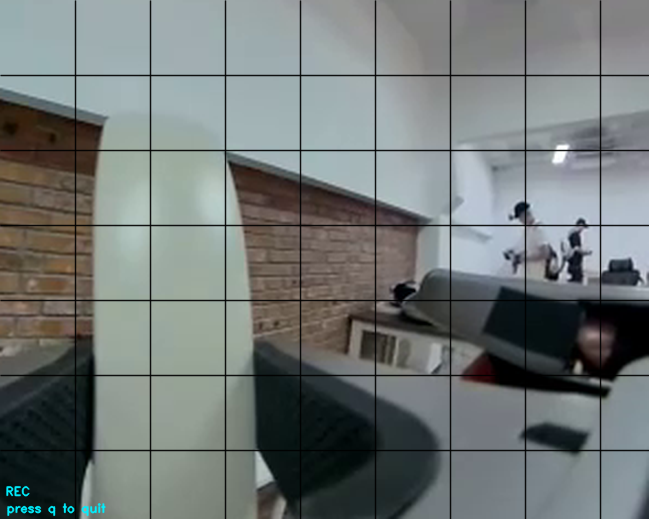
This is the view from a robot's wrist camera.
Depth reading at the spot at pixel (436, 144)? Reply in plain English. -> Roughly 344.7 centimeters from the viewpoint.
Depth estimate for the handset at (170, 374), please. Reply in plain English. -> It's 9.5 centimeters away.
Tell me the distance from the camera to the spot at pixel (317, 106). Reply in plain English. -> About 150.4 centimeters from the camera.
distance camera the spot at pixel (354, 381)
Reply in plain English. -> That's 9.4 centimeters.
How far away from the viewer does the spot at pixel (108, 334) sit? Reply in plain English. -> Its depth is about 8.6 centimeters.
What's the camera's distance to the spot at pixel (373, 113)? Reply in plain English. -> Looks like 206.9 centimeters.
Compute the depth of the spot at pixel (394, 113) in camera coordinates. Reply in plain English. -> 242.0 centimeters.
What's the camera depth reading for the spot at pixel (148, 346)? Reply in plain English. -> Depth: 9.2 centimeters.
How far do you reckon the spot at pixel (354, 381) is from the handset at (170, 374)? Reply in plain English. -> ~5.3 centimeters
